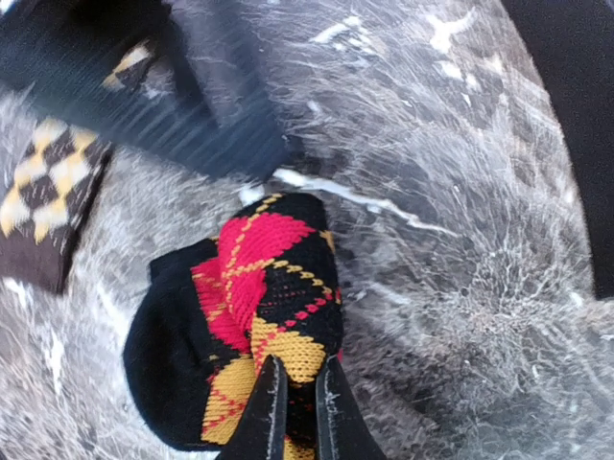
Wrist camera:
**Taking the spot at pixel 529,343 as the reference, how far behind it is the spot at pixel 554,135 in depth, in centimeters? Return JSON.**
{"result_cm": 3.1}

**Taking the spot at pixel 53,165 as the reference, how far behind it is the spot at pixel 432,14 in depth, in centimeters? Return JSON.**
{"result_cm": 2.3}

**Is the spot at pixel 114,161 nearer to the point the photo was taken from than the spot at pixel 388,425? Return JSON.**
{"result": false}

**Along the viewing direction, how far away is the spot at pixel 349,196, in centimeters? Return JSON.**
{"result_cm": 13.6}

